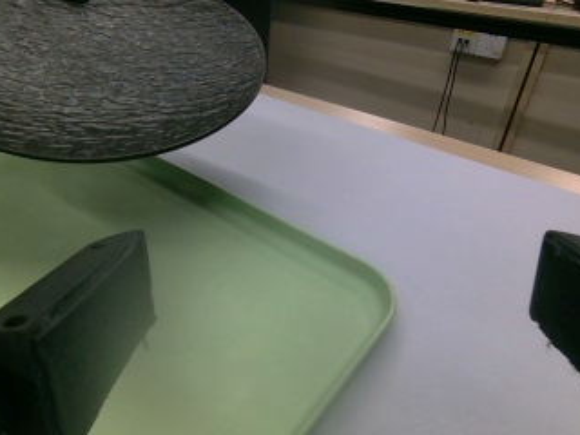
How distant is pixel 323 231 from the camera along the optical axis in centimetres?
29.4

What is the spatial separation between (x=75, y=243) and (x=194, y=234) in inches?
3.01

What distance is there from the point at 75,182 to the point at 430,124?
1.410 metres

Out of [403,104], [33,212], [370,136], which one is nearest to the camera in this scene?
[33,212]

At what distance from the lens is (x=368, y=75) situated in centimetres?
154.0

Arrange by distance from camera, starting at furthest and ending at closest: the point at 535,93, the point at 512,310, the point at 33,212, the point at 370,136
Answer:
1. the point at 535,93
2. the point at 370,136
3. the point at 33,212
4. the point at 512,310

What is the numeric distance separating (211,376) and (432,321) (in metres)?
0.126

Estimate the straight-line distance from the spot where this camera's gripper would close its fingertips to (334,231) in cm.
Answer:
18.4

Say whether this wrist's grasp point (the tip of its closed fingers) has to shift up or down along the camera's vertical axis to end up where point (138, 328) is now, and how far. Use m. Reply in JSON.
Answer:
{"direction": "down", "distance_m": 0.017}

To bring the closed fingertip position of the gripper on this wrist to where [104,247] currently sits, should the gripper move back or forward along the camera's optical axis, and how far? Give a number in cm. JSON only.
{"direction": "back", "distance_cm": 3.2}

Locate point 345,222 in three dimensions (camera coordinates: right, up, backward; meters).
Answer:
(0.043, -0.004, -0.305)

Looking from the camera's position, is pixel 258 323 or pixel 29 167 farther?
pixel 29 167

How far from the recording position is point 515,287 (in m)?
0.250

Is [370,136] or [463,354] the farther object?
[370,136]

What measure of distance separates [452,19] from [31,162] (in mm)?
1280

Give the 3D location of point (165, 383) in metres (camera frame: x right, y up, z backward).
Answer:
(-0.058, -0.078, -0.186)

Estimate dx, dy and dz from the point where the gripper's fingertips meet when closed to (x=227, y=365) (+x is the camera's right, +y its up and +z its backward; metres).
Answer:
(-0.044, -0.066, -0.083)

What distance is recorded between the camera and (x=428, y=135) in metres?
0.525

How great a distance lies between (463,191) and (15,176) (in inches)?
15.13

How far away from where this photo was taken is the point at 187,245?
0.268 m

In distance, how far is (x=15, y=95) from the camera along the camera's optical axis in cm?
25.5

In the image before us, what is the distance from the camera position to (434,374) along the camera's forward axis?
19.8 cm

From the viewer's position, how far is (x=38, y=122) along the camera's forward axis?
241 mm

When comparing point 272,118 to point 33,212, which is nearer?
point 33,212

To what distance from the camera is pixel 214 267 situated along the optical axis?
25.2cm

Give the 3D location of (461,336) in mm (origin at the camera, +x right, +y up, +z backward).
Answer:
(97, -67, -218)

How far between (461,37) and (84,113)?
1.364m
